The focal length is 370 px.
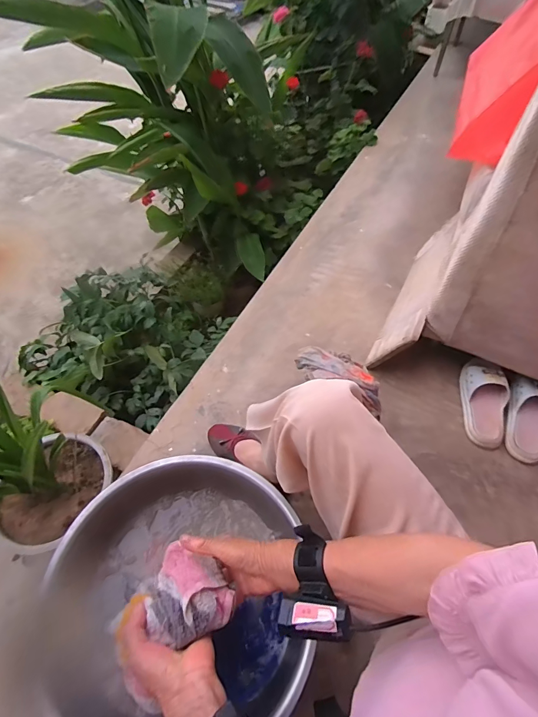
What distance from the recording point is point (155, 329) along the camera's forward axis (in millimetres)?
1330

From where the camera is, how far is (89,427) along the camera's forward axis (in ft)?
3.621

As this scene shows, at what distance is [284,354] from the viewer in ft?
3.285

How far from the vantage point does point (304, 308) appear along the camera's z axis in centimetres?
111.1

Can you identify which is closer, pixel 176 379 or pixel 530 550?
pixel 530 550

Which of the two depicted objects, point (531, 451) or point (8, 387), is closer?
point (531, 451)

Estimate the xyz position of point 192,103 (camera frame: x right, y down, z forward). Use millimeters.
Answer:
(-303, -1007, 1471)

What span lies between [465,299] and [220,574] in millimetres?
696

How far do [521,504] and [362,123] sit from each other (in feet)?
5.324

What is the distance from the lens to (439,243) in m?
1.118

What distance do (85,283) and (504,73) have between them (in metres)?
1.627

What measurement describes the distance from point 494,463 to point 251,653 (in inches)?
25.98

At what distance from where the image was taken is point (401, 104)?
1.881 m

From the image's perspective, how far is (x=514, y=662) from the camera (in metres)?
0.232

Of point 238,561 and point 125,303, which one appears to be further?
point 125,303

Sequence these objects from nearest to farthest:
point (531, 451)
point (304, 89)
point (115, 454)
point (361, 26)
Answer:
point (531, 451) → point (115, 454) → point (361, 26) → point (304, 89)

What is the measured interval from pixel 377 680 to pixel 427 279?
905mm

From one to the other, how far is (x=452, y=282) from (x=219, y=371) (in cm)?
58.5

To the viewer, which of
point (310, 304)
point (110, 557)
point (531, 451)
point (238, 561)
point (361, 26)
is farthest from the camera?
point (361, 26)

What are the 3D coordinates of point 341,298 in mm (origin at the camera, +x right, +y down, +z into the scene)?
(222, -184, 1147)

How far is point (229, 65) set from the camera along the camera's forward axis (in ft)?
4.023

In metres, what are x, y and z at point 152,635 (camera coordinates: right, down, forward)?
(-0.126, 0.299, 0.402)

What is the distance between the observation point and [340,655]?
2.205 feet
